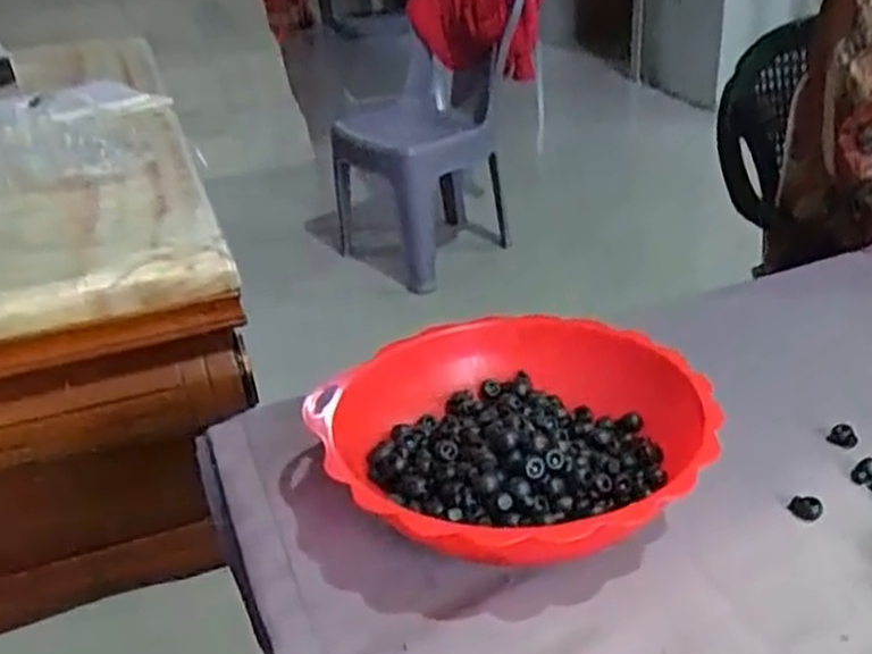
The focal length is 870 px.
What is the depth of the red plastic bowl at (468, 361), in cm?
55.9
